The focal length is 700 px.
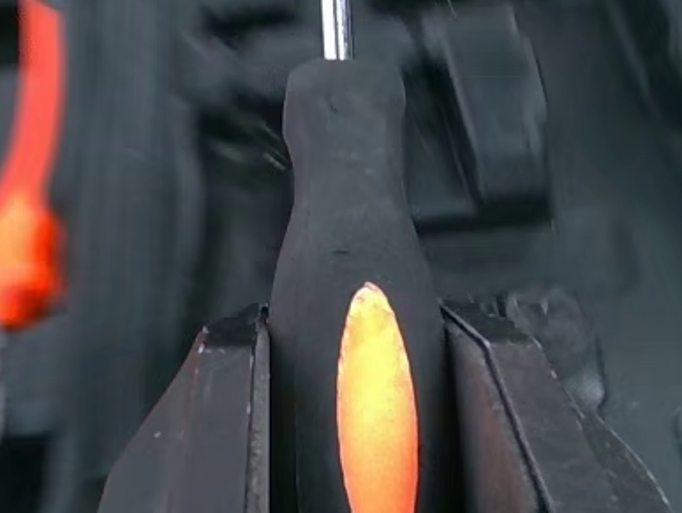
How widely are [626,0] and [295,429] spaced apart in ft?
0.482

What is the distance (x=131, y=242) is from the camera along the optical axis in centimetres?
14.4

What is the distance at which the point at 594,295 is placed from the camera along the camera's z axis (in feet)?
0.486

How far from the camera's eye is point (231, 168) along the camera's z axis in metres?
0.158

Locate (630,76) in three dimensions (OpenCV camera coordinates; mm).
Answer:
(68, -42, 169)

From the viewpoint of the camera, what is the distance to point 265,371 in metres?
0.072

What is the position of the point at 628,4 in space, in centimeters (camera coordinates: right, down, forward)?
(6.8, -6.0, 17.3)

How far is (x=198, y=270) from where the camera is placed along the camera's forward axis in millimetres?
145

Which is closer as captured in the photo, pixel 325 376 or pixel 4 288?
pixel 325 376

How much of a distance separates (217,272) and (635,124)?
0.331ft

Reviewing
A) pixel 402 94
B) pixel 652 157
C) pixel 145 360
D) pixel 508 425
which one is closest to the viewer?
pixel 508 425

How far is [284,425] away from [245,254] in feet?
0.246

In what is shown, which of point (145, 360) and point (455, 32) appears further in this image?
point (455, 32)

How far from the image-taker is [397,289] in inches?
3.21

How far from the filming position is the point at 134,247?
0.144 metres

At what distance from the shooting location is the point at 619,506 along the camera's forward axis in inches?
2.29

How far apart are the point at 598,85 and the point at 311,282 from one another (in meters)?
0.120

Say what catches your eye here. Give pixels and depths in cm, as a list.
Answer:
- orange-and-black screwdriver [367, 394]: 7.5 cm
